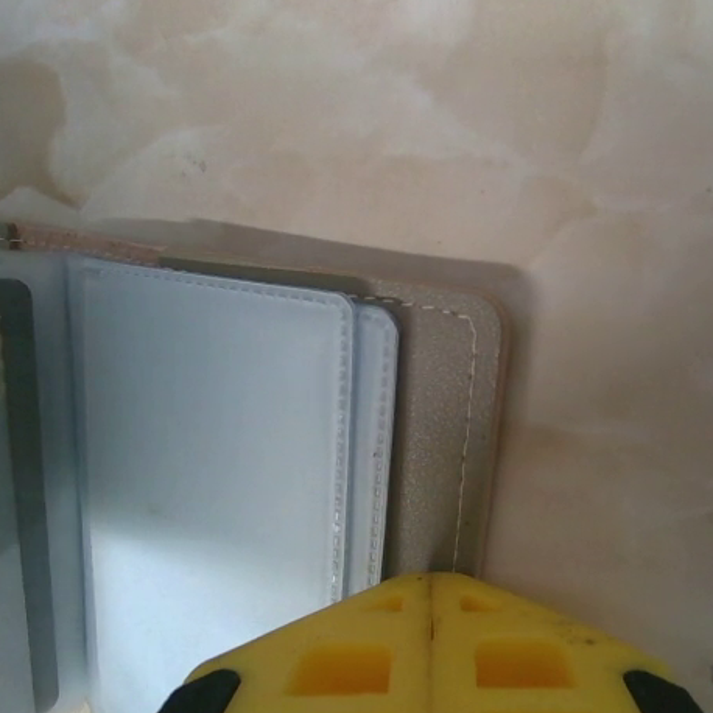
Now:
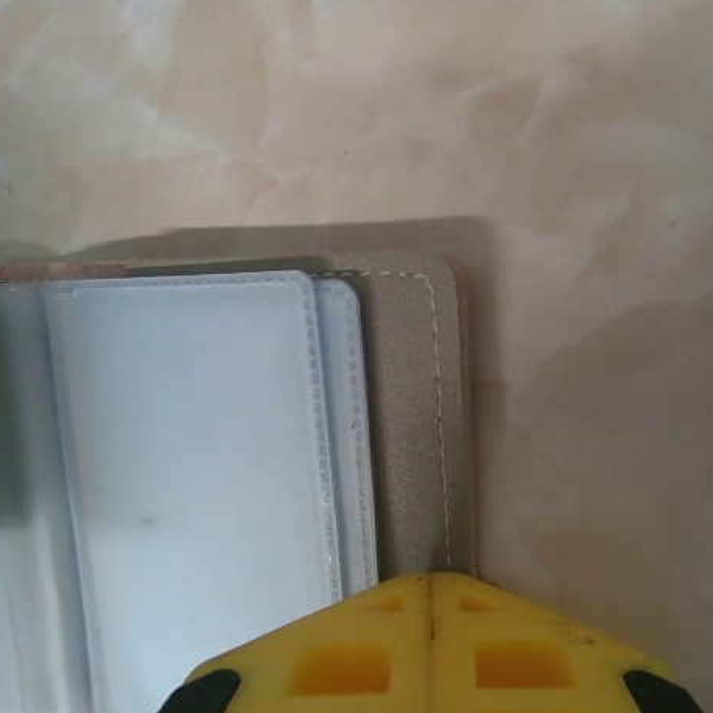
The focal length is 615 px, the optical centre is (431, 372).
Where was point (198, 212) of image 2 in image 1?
[471, 232]
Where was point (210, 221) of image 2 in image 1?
[488, 246]
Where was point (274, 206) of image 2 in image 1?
[588, 241]
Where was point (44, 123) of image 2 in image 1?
[262, 92]
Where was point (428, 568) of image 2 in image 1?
on the gripper
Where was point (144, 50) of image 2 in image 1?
[424, 18]
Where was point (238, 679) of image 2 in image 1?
on the gripper
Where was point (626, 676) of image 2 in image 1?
on the gripper
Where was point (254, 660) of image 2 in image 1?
on the gripper
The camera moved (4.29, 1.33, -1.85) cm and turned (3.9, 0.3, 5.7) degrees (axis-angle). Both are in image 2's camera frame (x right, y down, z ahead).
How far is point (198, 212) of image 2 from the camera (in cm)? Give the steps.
Same point in image 1: (471, 232)
Lens distortion: small
Without the rotation = (471, 232) rotated by (-3.9, -0.3, -5.7) degrees = (455, 272)
Disparity in x = 455 - 198 = 257 px
Pixels from centre = 455 - 431 = 24 px
Depth = (focal length × move right - pixels from centre × move ahead) / disparity = (615 × 4.29 - 24 × (-1.85)) / 257 = (2638.35 - (-44.4)) / 257 = 2682.75 / 257 = 10.4 cm
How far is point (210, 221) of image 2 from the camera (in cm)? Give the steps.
Same point in image 1: (488, 246)
Lens distortion: small
Without the rotation = (488, 246) rotated by (-3.9, -0.3, -5.7) degrees = (474, 284)
Disparity in x = 474 - 210 = 264 px
Pixels from centre = 474 - 431 = 43 px
Depth = (focal length × move right - pixels from centre × move ahead) / disparity = (615 × 4.29 - 43 × (-1.85)) / 264 = (2638.35 - (-79.55)) / 264 = 2717.9 / 264 = 10.3 cm
